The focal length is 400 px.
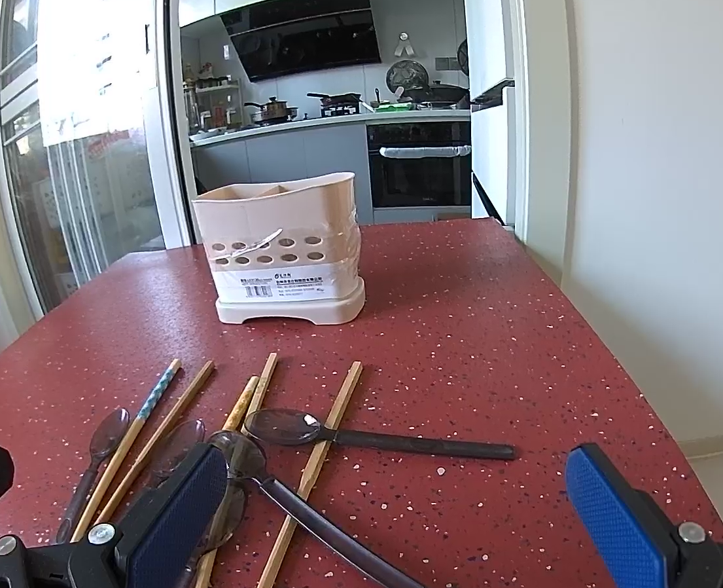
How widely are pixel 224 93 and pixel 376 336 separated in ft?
8.686

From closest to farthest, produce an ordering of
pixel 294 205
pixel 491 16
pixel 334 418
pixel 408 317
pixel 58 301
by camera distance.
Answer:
pixel 334 418 → pixel 294 205 → pixel 408 317 → pixel 491 16 → pixel 58 301

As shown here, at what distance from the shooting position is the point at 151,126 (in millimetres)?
669

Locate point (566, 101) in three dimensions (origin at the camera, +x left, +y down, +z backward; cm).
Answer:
(-28.7, -28.7, -47.9)

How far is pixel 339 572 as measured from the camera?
15.3cm

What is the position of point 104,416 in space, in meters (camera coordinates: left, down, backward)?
(0.218, 0.095, -0.276)

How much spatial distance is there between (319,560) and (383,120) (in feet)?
6.686

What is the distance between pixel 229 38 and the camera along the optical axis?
2.270 m

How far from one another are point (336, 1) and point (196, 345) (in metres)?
2.258

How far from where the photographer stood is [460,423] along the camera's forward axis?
9.40 inches

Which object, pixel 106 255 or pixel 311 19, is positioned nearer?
pixel 106 255

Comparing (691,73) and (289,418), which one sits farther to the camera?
(691,73)

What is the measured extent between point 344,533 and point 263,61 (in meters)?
2.735

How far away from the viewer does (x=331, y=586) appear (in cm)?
14.6

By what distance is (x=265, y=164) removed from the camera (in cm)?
211.0

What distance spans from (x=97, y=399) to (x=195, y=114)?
8.297ft

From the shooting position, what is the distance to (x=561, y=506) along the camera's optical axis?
6.58 inches

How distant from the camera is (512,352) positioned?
30.3 centimetres

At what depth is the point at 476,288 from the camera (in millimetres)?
421

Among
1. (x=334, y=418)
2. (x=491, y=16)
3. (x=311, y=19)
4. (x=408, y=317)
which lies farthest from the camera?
(x=311, y=19)

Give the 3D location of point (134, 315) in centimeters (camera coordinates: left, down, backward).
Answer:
(29.1, 2.1, -45.6)

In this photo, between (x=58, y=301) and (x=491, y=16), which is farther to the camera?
(x=58, y=301)

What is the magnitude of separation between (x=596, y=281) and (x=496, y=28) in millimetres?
528
